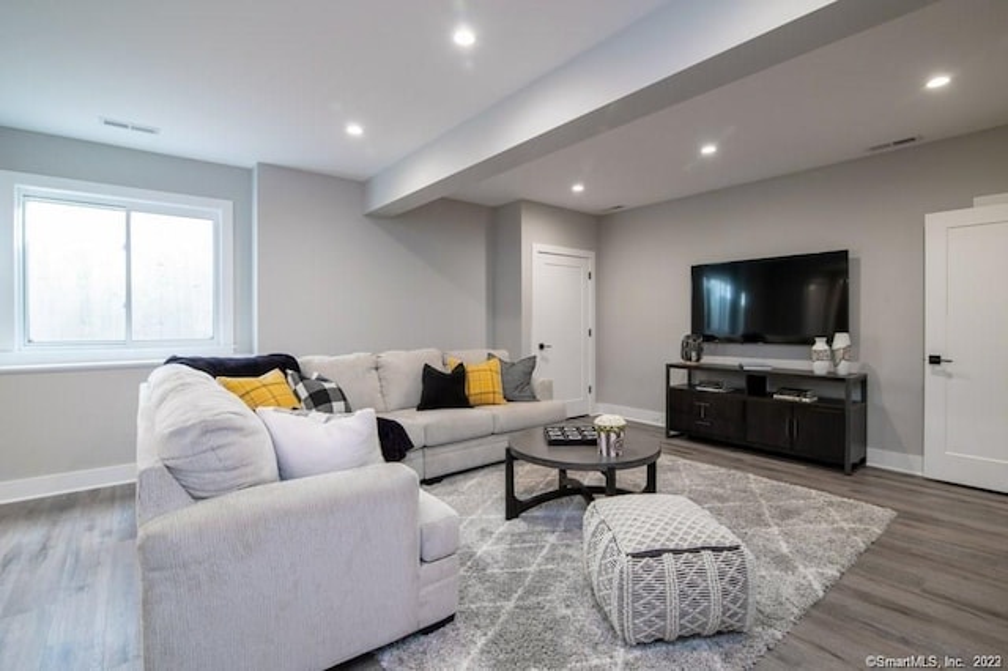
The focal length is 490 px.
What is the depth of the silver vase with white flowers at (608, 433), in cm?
272.1
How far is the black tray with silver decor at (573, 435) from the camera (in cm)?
300.0
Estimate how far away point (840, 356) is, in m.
4.113
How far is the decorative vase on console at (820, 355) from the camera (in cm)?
417.6
